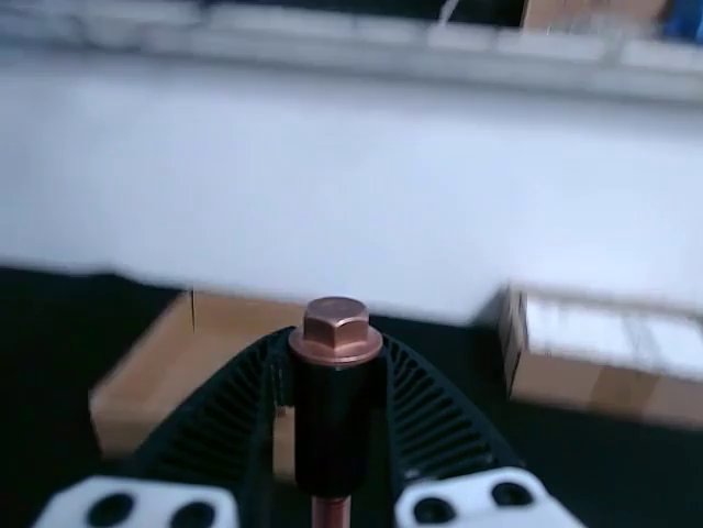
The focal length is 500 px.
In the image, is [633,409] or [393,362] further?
[633,409]

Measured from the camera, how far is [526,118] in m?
0.402

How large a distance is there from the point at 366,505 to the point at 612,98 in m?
0.345

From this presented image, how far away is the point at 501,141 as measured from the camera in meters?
0.411

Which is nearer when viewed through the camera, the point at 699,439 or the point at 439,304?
the point at 699,439

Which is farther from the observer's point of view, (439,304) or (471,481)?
(439,304)

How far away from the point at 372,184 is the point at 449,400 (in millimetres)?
350

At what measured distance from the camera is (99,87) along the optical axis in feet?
1.433

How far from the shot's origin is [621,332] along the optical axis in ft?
1.346

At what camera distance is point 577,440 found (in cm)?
36.2

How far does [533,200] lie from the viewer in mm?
428

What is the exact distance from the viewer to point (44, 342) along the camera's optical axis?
0.420m

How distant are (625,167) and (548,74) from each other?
106 millimetres

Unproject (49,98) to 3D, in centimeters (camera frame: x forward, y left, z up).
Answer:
(44.5, 26.4, 14.1)

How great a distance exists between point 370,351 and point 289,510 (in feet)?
0.741

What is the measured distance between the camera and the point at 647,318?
43.3cm

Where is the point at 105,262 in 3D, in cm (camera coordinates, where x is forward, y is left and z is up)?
(50.9, 24.4, -0.6)
